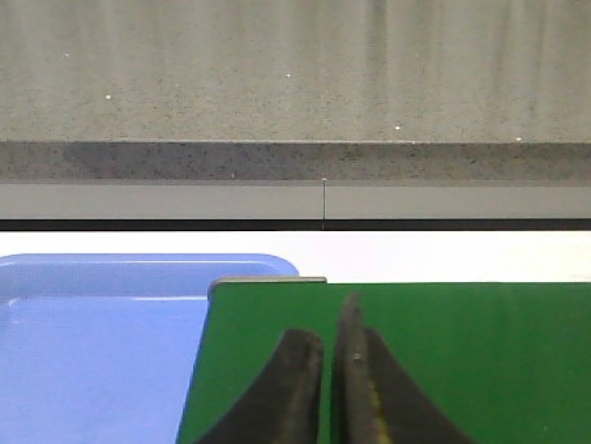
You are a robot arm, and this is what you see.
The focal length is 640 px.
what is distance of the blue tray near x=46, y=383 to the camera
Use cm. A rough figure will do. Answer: 45 cm.
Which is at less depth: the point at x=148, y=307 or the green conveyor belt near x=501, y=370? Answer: The green conveyor belt near x=501, y=370.
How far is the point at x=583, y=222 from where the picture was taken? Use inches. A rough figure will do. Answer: 24 in.
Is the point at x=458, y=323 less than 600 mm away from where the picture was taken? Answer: Yep.
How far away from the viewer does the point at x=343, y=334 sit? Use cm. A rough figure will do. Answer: 11 cm.
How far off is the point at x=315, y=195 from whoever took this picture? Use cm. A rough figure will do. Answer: 61 cm.
